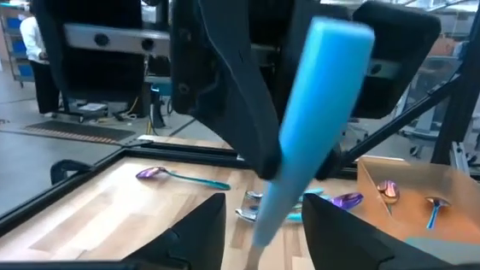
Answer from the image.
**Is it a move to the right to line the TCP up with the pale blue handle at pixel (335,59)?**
yes

